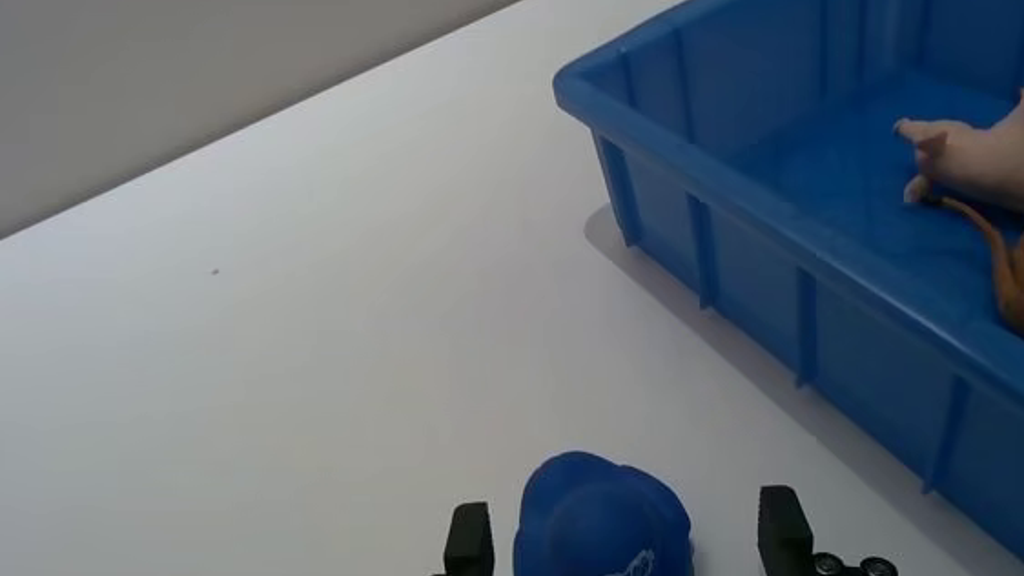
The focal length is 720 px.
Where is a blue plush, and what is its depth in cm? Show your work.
Position in the image: (602, 556)
Opposite edges: (512, 555), (693, 555)
Apparent size = 693 - 512 = 181 px
Physical size ~ 4.2 cm
Depth = focal length * physical size / apparent size = 720 * 4.2 / 181 = 16.7 cm
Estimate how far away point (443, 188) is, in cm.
32.7
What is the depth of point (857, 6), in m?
0.293
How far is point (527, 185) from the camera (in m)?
0.316
